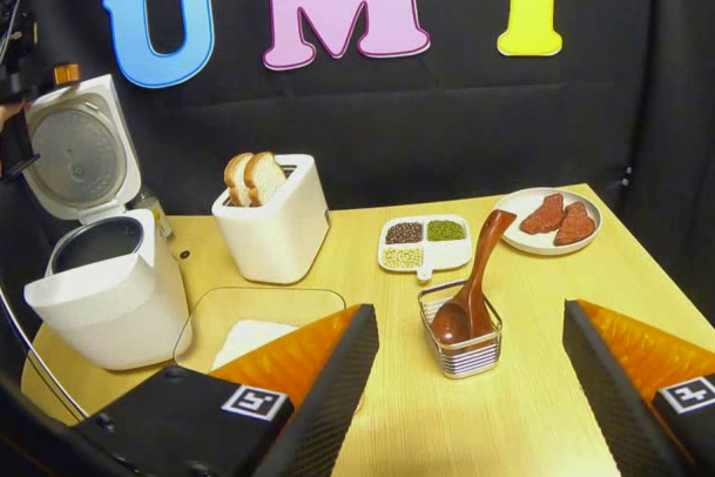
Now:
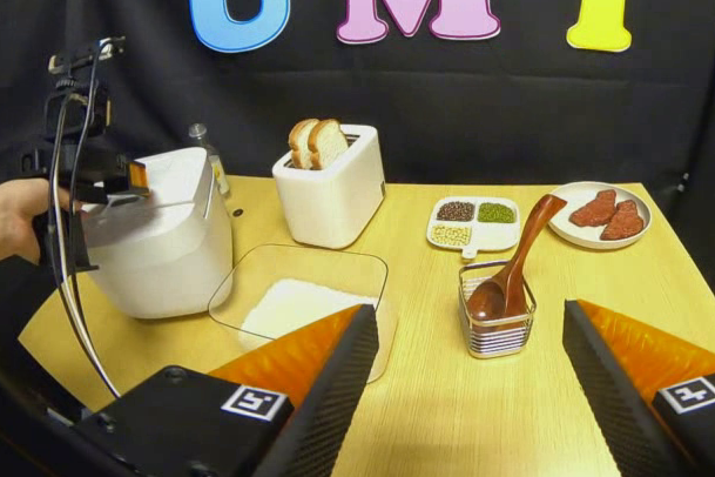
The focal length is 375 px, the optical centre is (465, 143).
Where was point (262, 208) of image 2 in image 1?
[208, 249]
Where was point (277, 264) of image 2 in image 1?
[232, 307]
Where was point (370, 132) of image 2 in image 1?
[307, 160]
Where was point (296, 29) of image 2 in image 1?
[222, 59]
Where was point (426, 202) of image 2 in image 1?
[373, 227]
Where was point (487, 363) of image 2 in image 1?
[463, 383]
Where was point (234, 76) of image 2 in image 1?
[162, 113]
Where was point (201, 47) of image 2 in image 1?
[127, 84]
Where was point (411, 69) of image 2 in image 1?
[342, 92]
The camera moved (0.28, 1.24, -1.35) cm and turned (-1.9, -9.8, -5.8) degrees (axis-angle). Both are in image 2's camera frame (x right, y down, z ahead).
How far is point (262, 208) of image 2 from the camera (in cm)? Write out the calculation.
Match in image 1: (208, 249)
Lens distortion: too large to triangulate
Depth ≈ 71.3 cm
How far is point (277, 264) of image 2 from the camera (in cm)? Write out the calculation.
Match in image 1: (232, 307)
Lens distortion: too large to triangulate
Depth ≈ 46.0 cm
